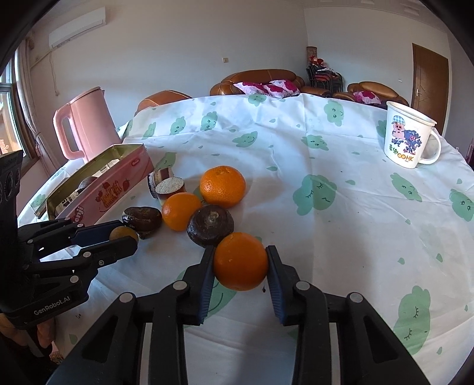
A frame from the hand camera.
Prompt: pos of the tall pink kettle relative to cam, x right, y down, z forward, in cm
Response: (-39.4, -20.5, 36.2)

